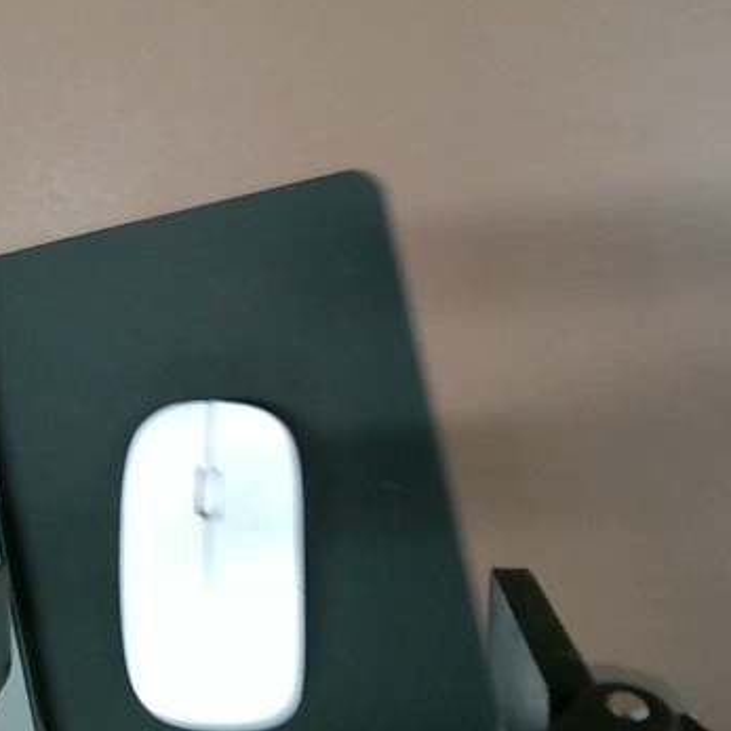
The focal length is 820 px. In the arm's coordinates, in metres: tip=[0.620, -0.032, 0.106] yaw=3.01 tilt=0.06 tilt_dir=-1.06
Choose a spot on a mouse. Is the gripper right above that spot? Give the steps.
Mouse: pixel (211, 489)
Spot straight below the gripper: (280, 481)
Error right in the image: about -0.023 m
Error up in the image: about -0.002 m
Image right, in the arm's axes = (cos(yaw), sin(yaw)) = (cos(3.01), sin(3.01)) = (-0.991, 0.131)
Image up, in the arm's axes = (-sin(yaw), cos(yaw)) = (-0.131, -0.991)
Move = error right * image right + error up * image up = -0.023 * (-0.991, 0.131) + (-0.002) * (-0.131, -0.991) = (0.023, -0.001) m
Target = tip + move = (0.620, -0.032) + (0.023, -0.001) = (0.643, -0.033) m
Distance to move = sqrt(0.023^2 + (-0.001)^2) = 0.023 m
Lined up (within 0.02 m)? 0.023 >= 0.02, so no
